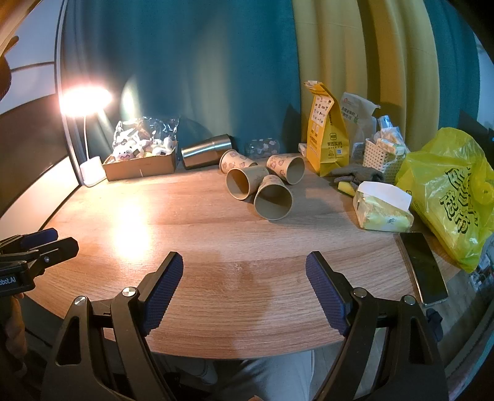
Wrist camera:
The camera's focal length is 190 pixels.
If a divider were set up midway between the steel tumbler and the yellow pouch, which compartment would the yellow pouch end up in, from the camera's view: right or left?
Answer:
right
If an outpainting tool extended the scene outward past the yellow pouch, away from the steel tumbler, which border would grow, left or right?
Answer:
right
